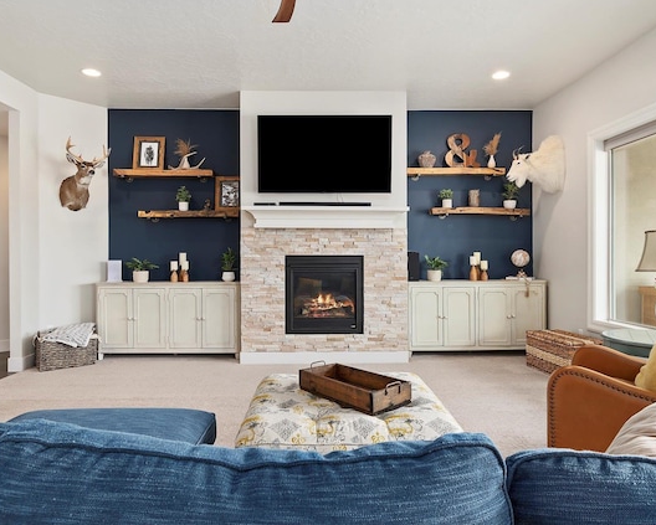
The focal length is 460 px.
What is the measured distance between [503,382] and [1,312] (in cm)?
549

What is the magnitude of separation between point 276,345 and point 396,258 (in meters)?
1.52

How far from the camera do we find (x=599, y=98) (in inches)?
158

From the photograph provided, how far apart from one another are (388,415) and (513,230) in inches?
159

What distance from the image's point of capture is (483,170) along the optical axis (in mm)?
5100

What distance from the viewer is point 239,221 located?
5.35m

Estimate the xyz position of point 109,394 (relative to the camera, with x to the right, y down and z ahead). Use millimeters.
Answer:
(-1728, 1043, 3671)

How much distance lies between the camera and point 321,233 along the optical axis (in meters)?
4.76

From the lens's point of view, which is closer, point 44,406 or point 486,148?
point 44,406

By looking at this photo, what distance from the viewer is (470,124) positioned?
533cm

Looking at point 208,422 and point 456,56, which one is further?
point 456,56

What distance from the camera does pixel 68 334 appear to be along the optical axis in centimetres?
452

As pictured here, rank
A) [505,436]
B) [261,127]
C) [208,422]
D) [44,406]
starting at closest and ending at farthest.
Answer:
[208,422] < [505,436] < [44,406] < [261,127]

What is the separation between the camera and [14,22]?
3220 millimetres

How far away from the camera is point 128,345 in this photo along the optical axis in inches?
192

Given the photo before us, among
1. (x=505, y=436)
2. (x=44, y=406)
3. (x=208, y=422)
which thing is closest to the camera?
(x=208, y=422)

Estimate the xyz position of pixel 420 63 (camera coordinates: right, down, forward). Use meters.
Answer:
(0.80, -1.72, 4.00)

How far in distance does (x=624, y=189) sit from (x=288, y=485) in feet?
14.3

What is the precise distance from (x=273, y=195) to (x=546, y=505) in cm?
439

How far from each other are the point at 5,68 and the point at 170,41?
1.72 metres

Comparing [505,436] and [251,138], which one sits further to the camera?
[251,138]

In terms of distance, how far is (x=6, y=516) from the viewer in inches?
21.8

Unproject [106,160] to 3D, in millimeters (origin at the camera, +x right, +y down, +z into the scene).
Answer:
(-2410, -1108, 5003)
